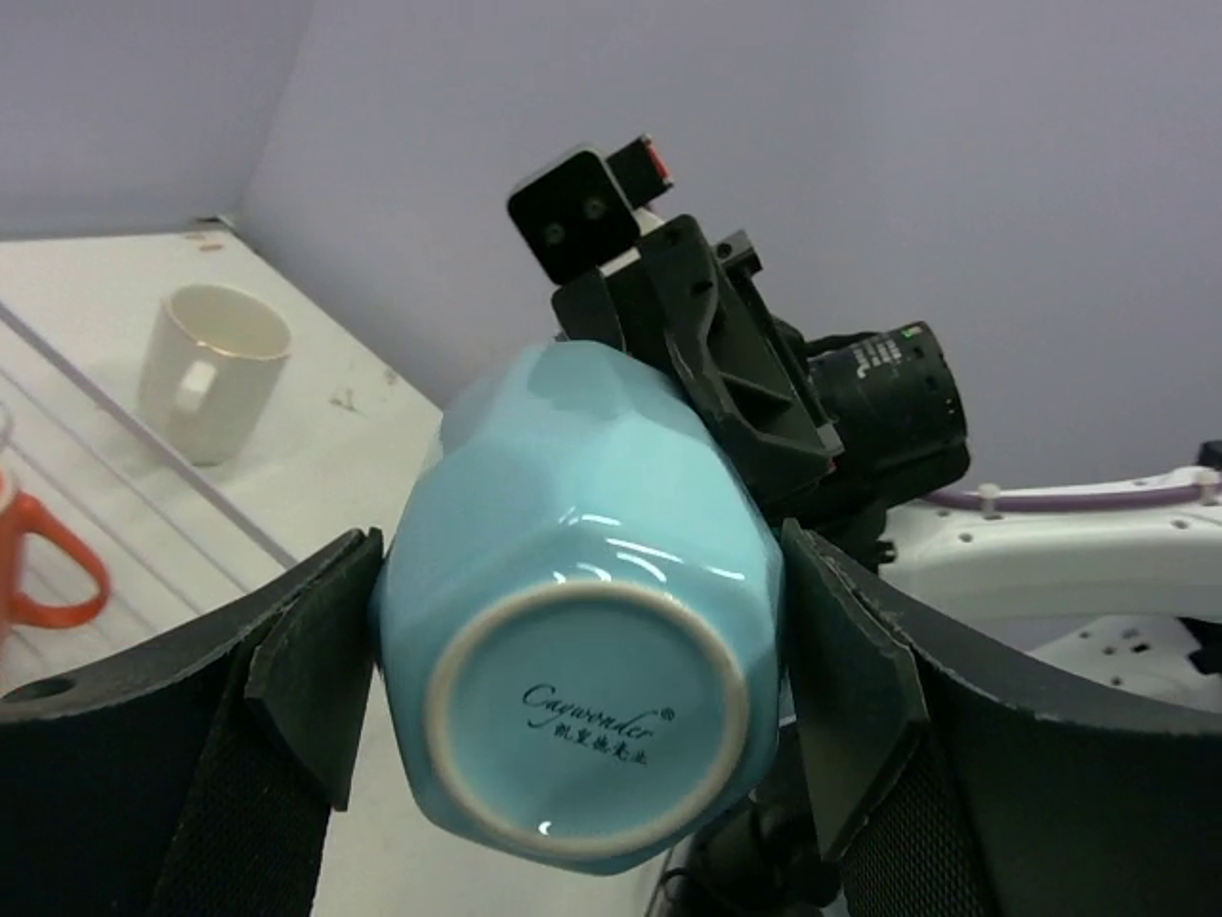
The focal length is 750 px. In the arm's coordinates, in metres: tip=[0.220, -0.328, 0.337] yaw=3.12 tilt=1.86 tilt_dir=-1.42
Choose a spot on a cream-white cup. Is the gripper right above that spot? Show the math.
Cream-white cup: at (216, 365)
Going straight down, the gripper lands at: (582, 587)
Gap right in the image ~ -0.168 m
Gap up in the image ~ 0.325 m
Image right, in the arm's axes = (cos(yaw), sin(yaw)) = (cos(3.12), sin(3.12)) = (-1.000, 0.022)
Image up, in the arm's axes = (-sin(yaw), cos(yaw)) = (-0.022, -1.000)
Move = gap right * image right + gap up * image up = -0.168 * (-1.000, 0.022) + 0.325 * (-0.022, -1.000) = (0.161, -0.329) m
New position = tip + move = (0.220, -0.328) + (0.161, -0.329) = (0.381, -0.657) m
Distance to move = sqrt(0.161**2 + (-0.329)**2) = 0.366 m
Lined up (within 0.02 m)? 0.366 >= 0.02, so no
